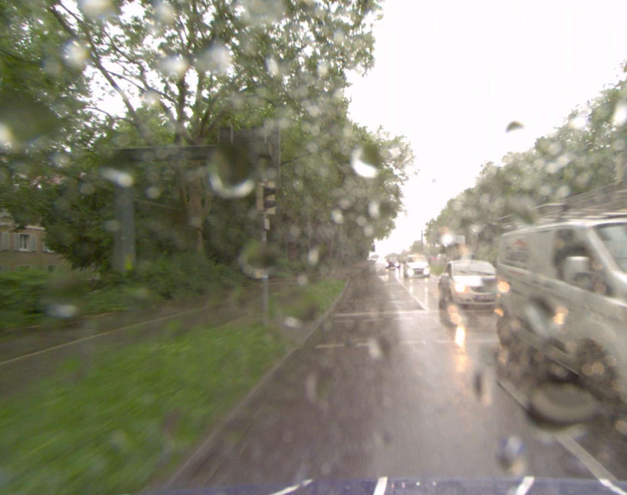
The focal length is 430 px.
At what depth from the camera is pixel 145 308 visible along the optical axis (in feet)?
44.1

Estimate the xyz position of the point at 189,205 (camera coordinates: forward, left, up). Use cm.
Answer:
(1882, 484, 170)

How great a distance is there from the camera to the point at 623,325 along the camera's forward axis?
326 cm

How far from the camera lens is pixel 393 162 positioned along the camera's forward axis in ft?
126

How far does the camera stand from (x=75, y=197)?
36796mm

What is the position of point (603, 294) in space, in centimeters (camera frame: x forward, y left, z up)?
(352, -263, -42)

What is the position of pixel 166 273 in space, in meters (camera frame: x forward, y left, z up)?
(14.92, 4.55, -0.86)

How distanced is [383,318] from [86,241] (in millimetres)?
27041

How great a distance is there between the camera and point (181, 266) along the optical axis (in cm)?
1649

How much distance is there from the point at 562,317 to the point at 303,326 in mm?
7039

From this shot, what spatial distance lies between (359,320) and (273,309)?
2.40m

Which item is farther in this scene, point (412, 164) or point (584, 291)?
point (412, 164)

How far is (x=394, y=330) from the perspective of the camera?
9.52 meters

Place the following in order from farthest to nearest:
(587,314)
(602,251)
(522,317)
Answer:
(522,317) → (602,251) → (587,314)

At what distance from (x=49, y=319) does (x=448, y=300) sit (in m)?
10.2

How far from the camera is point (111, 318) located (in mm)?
12069

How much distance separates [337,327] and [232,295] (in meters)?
8.29

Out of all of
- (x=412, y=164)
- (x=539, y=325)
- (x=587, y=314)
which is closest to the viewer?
(x=587, y=314)

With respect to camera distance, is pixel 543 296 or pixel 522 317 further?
pixel 522 317

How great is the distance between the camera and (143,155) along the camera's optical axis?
44.8 ft

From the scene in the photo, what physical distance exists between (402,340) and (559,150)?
49678mm

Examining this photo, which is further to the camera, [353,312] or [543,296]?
[353,312]

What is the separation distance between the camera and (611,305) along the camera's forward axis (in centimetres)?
342
